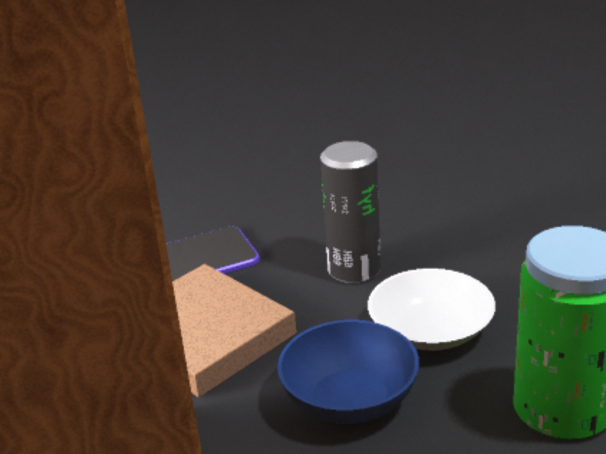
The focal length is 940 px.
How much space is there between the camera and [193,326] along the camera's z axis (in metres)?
0.839

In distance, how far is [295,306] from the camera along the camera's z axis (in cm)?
89.7

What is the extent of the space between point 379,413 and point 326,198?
0.782 feet

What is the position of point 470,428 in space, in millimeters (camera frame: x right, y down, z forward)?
(133, 160, 737)

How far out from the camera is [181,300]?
2.870 feet

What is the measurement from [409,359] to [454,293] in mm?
123

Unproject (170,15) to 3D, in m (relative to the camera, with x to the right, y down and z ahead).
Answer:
(-0.241, -0.384, 1.707)

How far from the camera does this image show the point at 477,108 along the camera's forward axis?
1264mm

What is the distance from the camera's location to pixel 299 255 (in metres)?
0.976

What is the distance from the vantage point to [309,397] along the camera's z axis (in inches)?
30.48

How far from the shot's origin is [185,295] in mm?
883

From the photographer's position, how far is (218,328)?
0.834 meters

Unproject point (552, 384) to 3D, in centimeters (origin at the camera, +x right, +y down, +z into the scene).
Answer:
(18.5, 11.7, 69.0)

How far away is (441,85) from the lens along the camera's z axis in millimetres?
1341

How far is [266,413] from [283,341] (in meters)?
0.094
